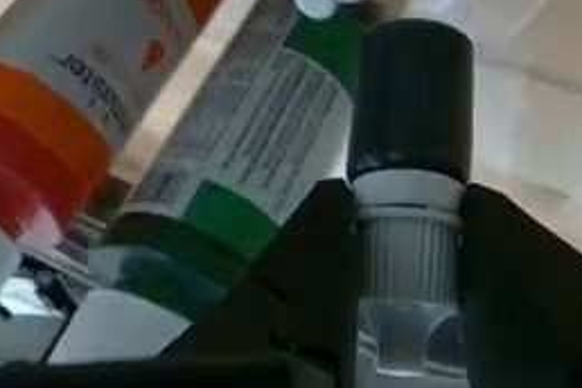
Q: Counting pixel columns from the left edge, does the black cap near 418,57 come before the middle column?
Options: no | yes
A: no
Q: With the camera turning leftward, would whatever is at the centre of the current view leave the shot later or earlier than the black cap near 418,57?
Options: earlier | later
A: later
